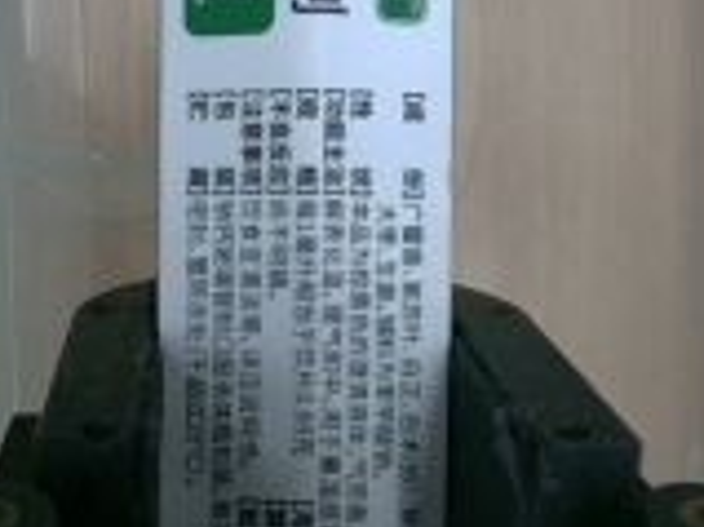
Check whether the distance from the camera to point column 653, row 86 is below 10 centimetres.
no
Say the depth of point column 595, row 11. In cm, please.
24.4
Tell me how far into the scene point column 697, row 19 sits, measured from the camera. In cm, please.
24.8
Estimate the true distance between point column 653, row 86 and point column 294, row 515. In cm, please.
18.4
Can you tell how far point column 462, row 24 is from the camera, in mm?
238
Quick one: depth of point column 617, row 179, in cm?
24.4
